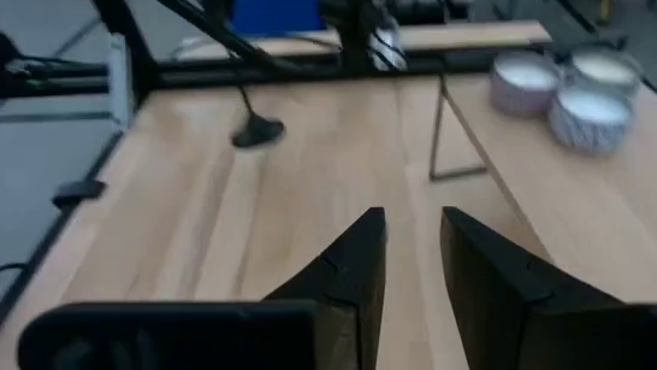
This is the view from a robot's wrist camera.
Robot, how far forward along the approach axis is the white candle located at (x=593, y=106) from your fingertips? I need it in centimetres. about 21.2 cm
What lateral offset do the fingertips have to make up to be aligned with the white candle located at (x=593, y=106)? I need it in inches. right by 6.7 in
